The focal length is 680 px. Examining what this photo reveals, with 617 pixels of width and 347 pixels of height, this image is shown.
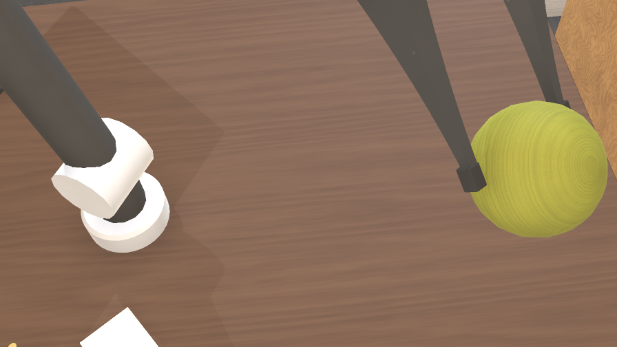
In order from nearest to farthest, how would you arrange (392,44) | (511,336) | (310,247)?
(392,44)
(511,336)
(310,247)

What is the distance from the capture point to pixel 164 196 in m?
0.74

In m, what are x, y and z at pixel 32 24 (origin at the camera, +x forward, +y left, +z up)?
(0.557, 0.227, 0.123)

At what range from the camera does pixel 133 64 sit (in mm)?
904

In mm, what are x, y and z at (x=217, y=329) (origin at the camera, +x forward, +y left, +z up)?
(686, 92, -158)

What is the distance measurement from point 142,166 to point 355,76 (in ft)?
1.04

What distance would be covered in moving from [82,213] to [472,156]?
1.624 ft

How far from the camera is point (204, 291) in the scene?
2.330 feet

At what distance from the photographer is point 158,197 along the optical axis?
73.9 cm

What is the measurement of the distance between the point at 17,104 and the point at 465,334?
18.50 inches

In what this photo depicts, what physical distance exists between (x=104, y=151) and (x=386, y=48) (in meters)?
0.42

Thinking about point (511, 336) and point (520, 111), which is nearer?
point (520, 111)

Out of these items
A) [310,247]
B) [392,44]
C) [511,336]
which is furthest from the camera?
[310,247]

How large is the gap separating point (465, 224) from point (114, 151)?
0.38 metres

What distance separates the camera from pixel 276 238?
74.2cm

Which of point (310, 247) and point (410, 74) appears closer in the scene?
point (410, 74)

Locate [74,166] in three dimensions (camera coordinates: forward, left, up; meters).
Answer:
(0.644, 0.223, 0.007)

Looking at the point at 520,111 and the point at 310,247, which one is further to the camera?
the point at 310,247

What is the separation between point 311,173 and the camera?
789 mm

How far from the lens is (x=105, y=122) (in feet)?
2.21

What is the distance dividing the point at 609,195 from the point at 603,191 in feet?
1.32

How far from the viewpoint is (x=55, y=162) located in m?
0.82

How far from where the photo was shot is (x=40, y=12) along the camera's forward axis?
0.97 metres
